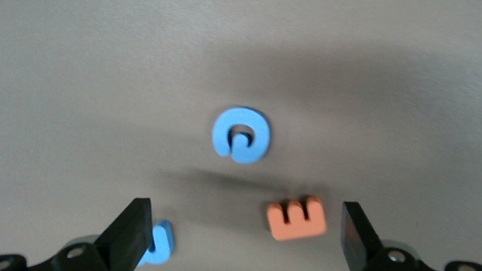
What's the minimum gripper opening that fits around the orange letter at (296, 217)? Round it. It's about 2 cm across.
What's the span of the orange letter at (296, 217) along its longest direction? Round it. I'd say 3 cm.
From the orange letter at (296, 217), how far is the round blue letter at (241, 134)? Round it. Around 6 cm.
